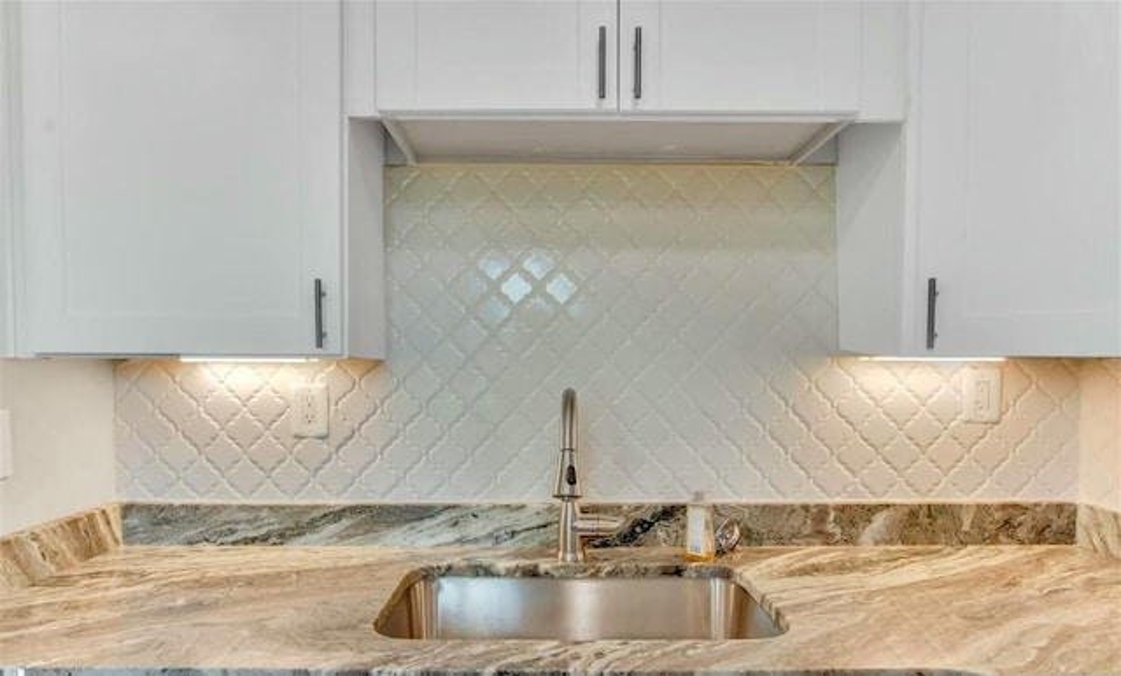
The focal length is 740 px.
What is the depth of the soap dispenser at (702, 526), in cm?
148.7
